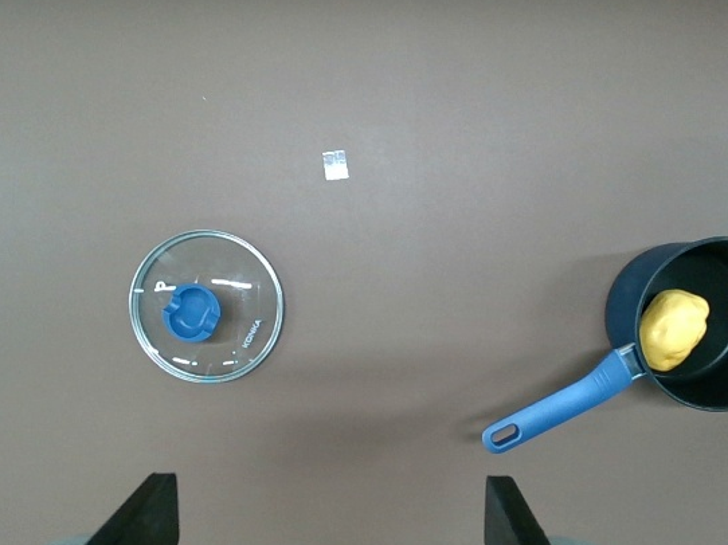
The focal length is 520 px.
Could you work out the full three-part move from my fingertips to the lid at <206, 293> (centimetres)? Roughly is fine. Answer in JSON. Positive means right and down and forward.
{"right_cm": -15, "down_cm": -3, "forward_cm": 36}
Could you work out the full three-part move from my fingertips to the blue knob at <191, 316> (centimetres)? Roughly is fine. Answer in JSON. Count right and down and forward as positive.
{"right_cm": -17, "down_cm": 0, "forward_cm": 36}
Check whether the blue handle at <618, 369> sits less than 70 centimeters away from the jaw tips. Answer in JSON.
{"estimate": true}
